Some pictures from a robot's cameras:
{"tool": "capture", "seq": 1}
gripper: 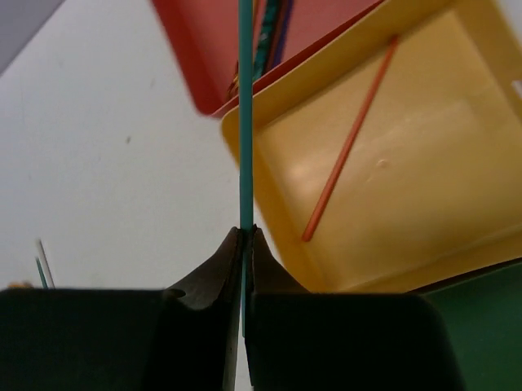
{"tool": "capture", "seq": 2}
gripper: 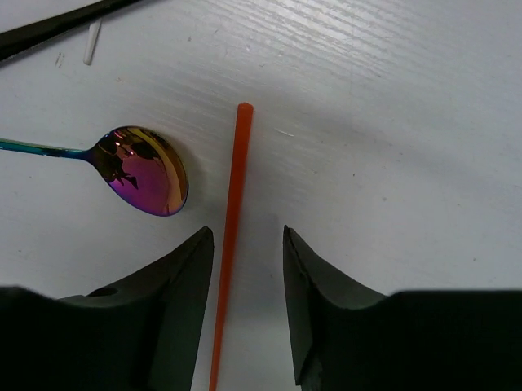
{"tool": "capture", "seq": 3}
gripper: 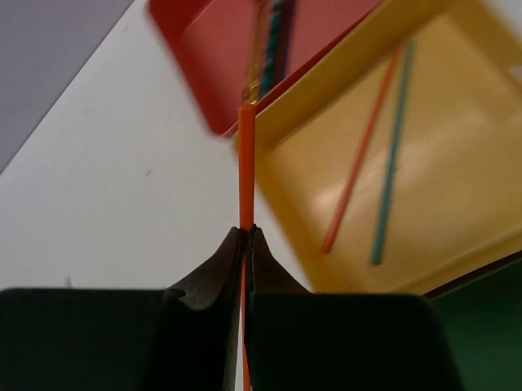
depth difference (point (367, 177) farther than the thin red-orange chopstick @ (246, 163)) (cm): 16.4
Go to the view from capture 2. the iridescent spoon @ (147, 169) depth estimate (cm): 13.7
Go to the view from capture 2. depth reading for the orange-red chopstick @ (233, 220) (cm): 16.6
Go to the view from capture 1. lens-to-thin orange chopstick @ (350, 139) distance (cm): 27.8
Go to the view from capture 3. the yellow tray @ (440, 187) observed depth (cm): 25.1
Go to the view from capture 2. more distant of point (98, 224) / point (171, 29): point (98, 224)
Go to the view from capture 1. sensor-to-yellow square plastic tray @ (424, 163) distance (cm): 25.6
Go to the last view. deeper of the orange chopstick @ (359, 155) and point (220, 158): point (220, 158)
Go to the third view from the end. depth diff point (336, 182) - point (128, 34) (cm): -9.3
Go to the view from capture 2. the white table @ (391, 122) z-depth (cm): 14.7
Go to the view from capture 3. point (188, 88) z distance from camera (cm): 29.9
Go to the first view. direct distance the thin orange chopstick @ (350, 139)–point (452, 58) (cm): 9.5
